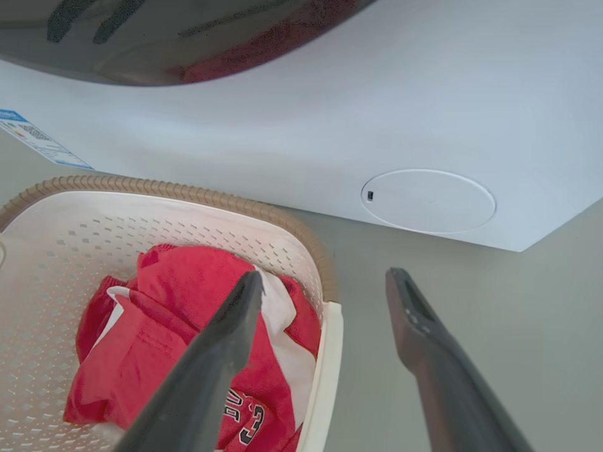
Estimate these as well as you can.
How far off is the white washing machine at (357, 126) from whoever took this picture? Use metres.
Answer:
Around 0.171 m.
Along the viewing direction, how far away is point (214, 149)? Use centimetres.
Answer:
Around 25.2 cm.
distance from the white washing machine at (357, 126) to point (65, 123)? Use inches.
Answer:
Around 11.6 in.
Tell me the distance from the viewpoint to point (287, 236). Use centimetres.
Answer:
Around 24.3 cm.
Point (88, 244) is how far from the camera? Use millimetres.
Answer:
Around 300 mm.
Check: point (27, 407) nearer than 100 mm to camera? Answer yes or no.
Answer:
No.
